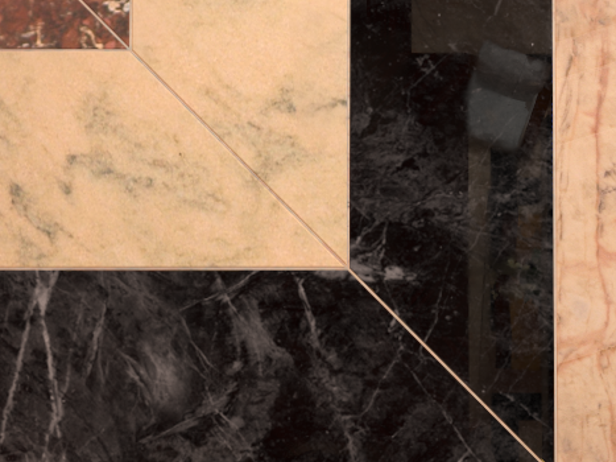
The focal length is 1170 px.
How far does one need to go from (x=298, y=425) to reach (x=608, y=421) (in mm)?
343

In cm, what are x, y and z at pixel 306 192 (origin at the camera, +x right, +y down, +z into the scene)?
(0, -4, 131)

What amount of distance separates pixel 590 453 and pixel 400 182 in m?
0.37

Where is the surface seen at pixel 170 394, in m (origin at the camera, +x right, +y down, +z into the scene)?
(-0.15, 0.18, 1.31)

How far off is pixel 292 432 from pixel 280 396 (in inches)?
1.6

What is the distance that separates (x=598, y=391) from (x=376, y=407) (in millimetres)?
246

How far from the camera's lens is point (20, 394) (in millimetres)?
1323

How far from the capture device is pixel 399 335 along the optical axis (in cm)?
129

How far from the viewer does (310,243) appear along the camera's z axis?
1.31m

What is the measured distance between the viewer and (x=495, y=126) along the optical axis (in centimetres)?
130

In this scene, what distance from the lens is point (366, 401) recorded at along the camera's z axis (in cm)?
129

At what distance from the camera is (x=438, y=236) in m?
1.29

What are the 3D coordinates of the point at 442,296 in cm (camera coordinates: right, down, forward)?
(15, 7, 129)

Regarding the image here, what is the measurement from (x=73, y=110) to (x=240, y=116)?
0.19 meters

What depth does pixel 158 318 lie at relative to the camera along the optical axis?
1.32 metres

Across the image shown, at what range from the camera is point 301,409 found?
1.29 meters

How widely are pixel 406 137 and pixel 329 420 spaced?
1.07 ft

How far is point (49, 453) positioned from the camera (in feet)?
4.32
